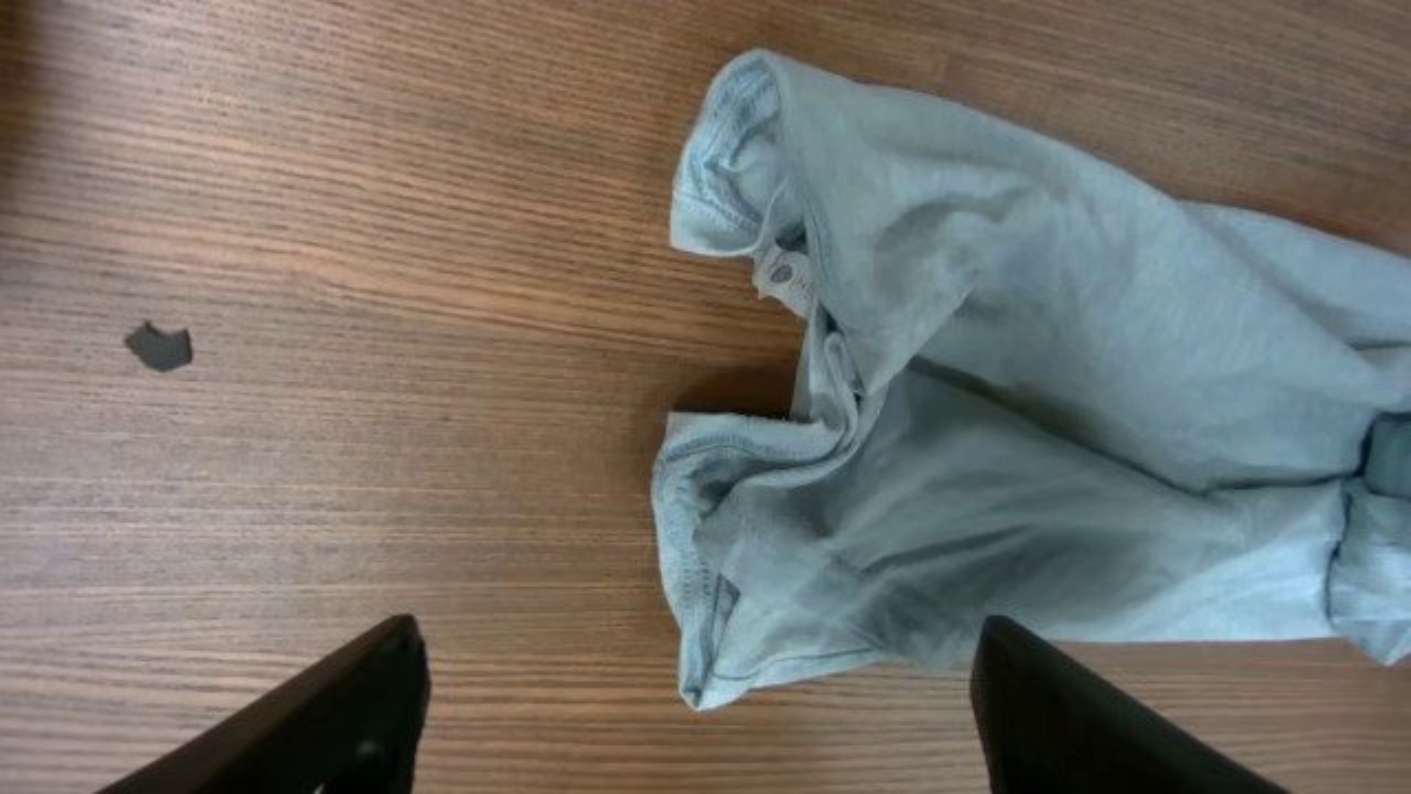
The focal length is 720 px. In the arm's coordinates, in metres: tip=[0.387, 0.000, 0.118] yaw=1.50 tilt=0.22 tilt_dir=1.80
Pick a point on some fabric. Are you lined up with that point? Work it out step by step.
Fabric: at (1105, 360)
Going straight down, the gripper lands at: (610, 347)
Gap right in the image ≈ 0.169 m
Gap up in the image ≈ -0.013 m
Image right, in the arm's axes = (cos(yaw), sin(yaw)) = (cos(1.50), sin(1.50)) = (0.071, 0.997)
Image up, in the arm's axes = (-sin(yaw), cos(yaw)) = (-0.997, 0.071)
Move = gap right × image right + gap up × image up = 0.169 × (0.071, 0.997) + (-0.013) × (-0.997, 0.071) = (0.025, 0.168) m
Goal = tip + move = (0.387, 0.000) + (0.025, 0.168) = (0.412, 0.168) m
Distance to move = √(0.025² + 0.168²) = 0.170 m
Lined up (within 0.02 m)? 0.170 ≥ 0.02, so no
